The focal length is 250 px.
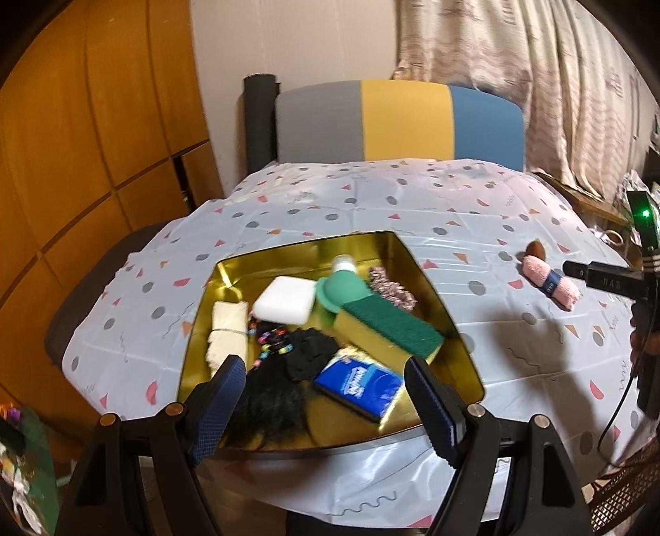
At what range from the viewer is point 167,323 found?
34.5 cm

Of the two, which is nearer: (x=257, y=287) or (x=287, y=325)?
(x=287, y=325)

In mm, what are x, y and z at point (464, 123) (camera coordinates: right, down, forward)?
(577, -680, 763)

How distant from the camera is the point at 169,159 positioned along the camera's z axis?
919 mm

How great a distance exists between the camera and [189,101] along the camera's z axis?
0.940 m

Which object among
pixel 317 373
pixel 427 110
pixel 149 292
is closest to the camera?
pixel 317 373

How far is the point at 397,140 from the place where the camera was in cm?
87.5

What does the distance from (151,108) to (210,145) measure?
1.757ft

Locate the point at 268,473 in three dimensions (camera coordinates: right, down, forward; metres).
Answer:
(-0.052, 0.174, 0.187)

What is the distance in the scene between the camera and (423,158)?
0.893 m

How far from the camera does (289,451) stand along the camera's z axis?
0.161 metres

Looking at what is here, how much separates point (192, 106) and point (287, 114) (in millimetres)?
606

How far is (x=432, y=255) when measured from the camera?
39.6 centimetres

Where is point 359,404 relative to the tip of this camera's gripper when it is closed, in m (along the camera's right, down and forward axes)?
(0.031, 0.068, 0.074)

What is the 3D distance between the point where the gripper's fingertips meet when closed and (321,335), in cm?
13.0

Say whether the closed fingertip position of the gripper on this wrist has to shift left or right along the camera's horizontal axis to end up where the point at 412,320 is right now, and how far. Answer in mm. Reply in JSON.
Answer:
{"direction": "right", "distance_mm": 91}

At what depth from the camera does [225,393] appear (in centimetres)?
8.7

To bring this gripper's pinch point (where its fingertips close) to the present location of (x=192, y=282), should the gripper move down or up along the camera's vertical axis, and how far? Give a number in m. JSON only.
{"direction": "up", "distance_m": 0.045}

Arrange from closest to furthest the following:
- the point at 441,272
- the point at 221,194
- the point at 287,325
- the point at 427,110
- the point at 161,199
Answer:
the point at 287,325
the point at 441,272
the point at 427,110
the point at 161,199
the point at 221,194

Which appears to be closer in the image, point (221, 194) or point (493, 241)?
point (493, 241)

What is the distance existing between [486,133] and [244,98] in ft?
3.709

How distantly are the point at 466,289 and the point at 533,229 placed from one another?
0.359m

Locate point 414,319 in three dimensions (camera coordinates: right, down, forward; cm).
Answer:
(9.3, 3.3, 25.1)

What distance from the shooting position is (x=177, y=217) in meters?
1.050

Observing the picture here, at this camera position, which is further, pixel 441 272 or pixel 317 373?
pixel 441 272

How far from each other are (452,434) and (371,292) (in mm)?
260

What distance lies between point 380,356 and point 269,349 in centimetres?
11.4
